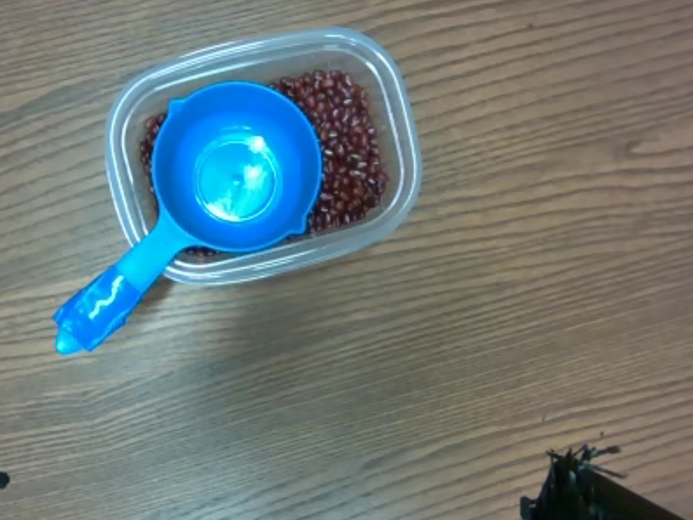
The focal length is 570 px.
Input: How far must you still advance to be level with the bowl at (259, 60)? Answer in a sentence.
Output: The approach depth from the fingertips to the bowl at (259, 60) is about 25 centimeters.
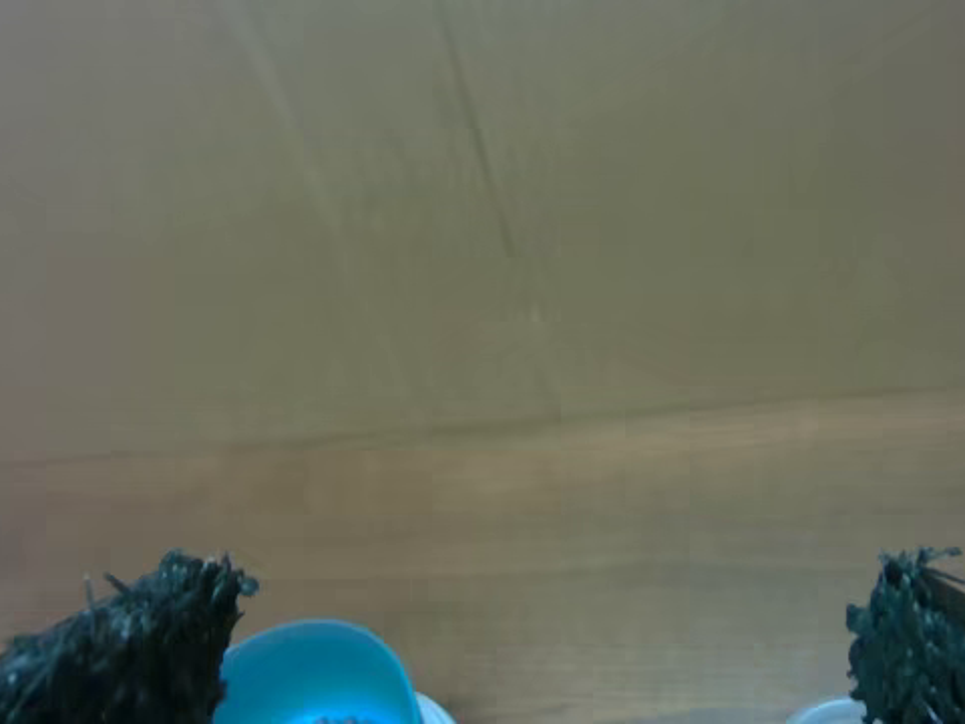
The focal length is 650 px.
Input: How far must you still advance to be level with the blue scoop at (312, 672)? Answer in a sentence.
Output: The approach depth from the fingertips to the blue scoop at (312, 672) is about 19 centimeters.
